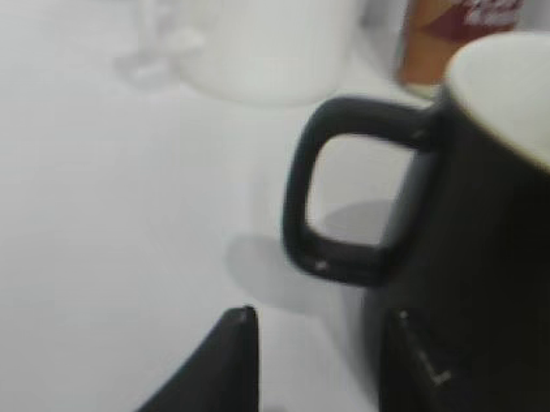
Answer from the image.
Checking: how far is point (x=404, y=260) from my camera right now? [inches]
6.1

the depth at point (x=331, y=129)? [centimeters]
15.5

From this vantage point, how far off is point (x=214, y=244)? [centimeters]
21.9

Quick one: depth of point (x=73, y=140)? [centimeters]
26.2

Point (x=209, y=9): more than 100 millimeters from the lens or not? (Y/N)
Y

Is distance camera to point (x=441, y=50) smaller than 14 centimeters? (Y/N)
N

